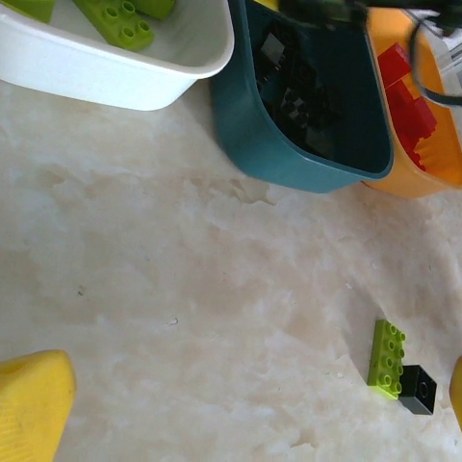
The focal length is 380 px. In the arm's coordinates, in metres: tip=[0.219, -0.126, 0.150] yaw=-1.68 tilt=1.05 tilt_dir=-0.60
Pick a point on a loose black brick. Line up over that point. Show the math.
Loose black brick: at (417, 390)
Where the gripper would land: (88, 385)
Gap right in the picture ≈ 0.267 m
Gap up in the picture ≈ 0.002 m
Picture right, in the arm's axes = (cos(yaw), sin(yaw)) = (cos(-1.68), sin(-1.68)) = (-0.109, -0.994)
Picture up, in the arm's axes = (-sin(yaw), cos(yaw)) = (0.994, -0.109)
Move = gap right · picture right + gap up · picture up = 0.267 · (-0.109, -0.994) + 0.002 · (0.994, -0.109) = (-0.027, -0.266) m
Target = tip + move = (0.219, -0.126) + (-0.027, -0.266) = (0.192, -0.392) m
Distance to move = √((-0.027)² + (-0.266)²) = 0.267 m
Lined up to begin with (within 0.02 m)? 0.267 ≥ 0.02, so no
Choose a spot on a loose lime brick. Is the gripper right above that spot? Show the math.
Loose lime brick: at (387, 357)
Where the gripper would land: (88, 385)
Gap right in the picture ≈ 0.245 m
Gap up in the picture ≈ 0.029 m
Picture right, in the arm's axes = (cos(yaw), sin(yaw)) = (cos(-1.68), sin(-1.68)) = (-0.109, -0.994)
Picture up, in the arm's axes = (-sin(yaw), cos(yaw)) = (0.994, -0.109)
Move = gap right · picture right + gap up · picture up = 0.245 · (-0.109, -0.994) + 0.029 · (0.994, -0.109) = (0.002, -0.247) m
Target = tip + move = (0.219, -0.126) + (0.002, -0.247) = (0.221, -0.373) m
Distance to move = √(0.002² + (-0.247)²) = 0.247 m
Lined up (within 0.02 m)? 0.247 ≥ 0.02, so no
